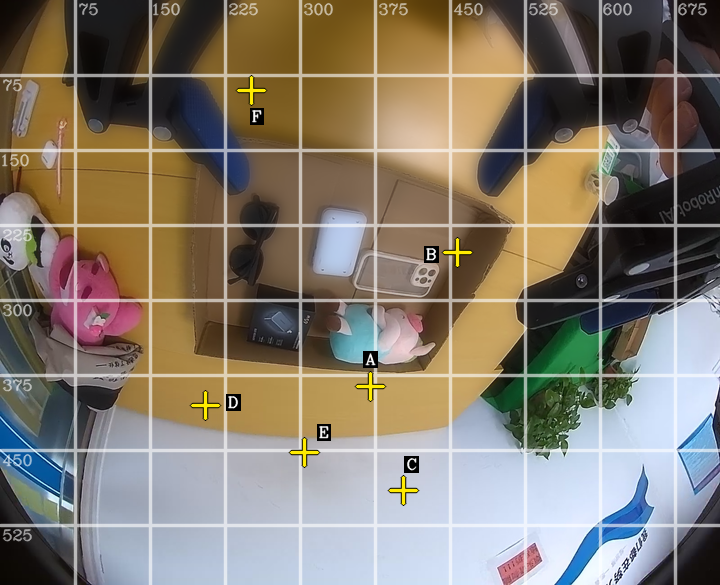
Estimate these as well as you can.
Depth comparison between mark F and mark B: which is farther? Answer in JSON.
{"estimate": "mark B"}
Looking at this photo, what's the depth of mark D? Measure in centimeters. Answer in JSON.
{"estimate_cm": 64.7}
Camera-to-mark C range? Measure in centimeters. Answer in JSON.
{"estimate_cm": 75.4}
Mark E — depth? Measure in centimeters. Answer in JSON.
{"estimate_cm": 80.1}
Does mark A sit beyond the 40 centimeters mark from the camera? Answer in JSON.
{"estimate": true}
